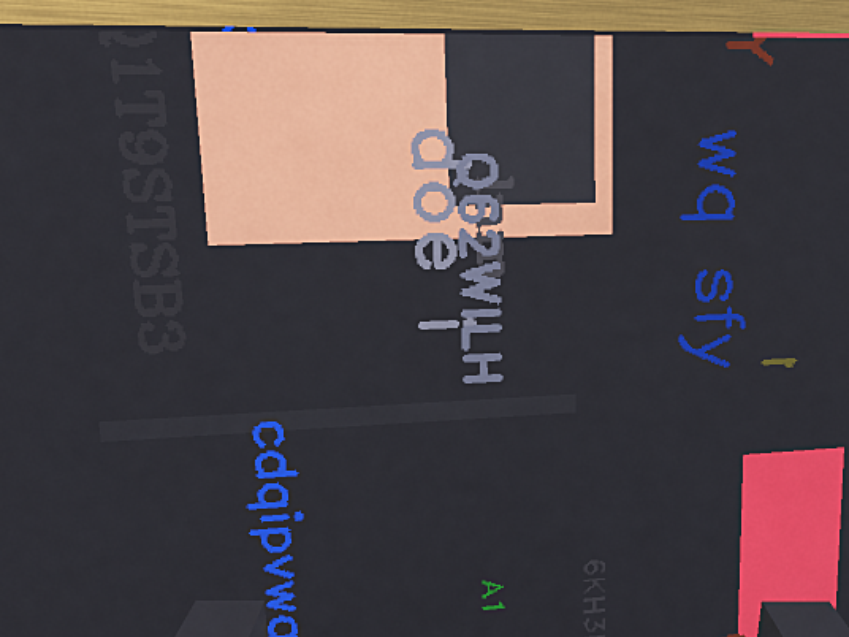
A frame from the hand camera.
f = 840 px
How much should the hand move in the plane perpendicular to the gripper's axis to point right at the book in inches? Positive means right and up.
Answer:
-0.4, 0.9
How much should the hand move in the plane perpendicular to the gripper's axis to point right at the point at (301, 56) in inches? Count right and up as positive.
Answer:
-1.2, 2.9
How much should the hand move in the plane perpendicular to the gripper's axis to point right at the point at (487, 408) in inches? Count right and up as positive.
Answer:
-0.1, 0.7
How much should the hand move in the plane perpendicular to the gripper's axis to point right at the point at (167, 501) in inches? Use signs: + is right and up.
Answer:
-2.2, 0.2
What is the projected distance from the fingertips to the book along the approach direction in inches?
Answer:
1.5
